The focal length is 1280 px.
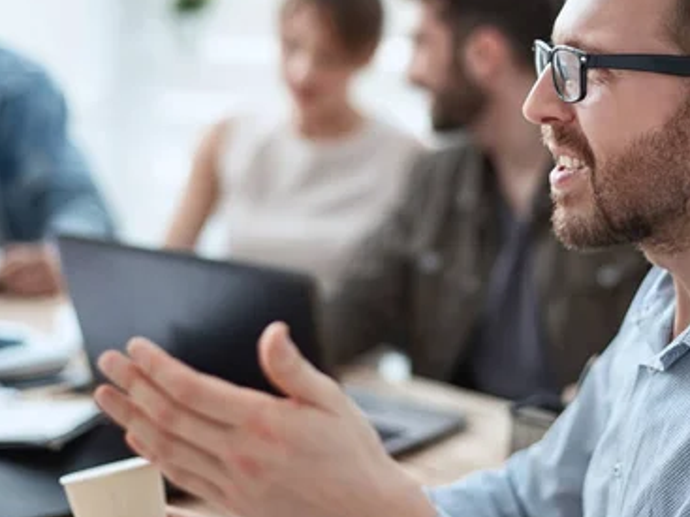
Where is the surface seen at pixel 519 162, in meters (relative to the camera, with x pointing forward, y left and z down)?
(2.42, -0.33, -0.18)

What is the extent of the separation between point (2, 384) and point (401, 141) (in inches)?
45.7

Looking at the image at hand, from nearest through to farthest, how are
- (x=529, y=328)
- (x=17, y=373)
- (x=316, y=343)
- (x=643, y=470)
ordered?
(x=643, y=470), (x=316, y=343), (x=17, y=373), (x=529, y=328)

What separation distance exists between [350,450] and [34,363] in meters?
1.11

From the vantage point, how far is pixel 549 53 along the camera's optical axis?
121 centimetres

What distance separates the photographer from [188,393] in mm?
943

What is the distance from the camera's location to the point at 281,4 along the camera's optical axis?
2.85m

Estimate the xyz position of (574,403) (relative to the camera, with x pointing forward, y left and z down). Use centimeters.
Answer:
(139, -25, 16)

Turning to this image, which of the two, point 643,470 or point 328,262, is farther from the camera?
point 328,262

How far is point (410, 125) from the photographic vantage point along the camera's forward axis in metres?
4.27

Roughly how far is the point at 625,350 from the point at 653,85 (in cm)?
33

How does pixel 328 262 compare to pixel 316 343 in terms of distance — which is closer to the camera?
pixel 316 343

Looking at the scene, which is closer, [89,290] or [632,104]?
[632,104]

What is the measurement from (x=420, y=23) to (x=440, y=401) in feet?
3.12

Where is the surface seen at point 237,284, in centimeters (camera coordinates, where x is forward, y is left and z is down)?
(146, 12, 3)

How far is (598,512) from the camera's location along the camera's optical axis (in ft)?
4.09

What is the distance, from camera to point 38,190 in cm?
286

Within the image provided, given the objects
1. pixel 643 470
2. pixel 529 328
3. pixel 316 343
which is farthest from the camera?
pixel 529 328

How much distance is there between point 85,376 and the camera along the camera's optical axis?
1925mm

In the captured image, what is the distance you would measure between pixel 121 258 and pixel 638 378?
0.68 metres

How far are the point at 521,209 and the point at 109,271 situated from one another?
991mm

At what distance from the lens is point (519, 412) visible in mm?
1555

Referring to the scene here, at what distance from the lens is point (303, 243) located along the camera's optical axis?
278cm
